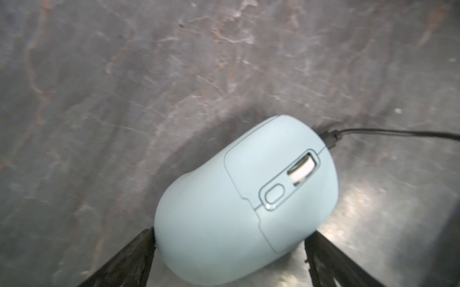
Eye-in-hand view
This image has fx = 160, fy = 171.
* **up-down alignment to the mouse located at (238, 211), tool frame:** 3.1 centimeters up
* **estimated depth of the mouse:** 7.2 centimeters
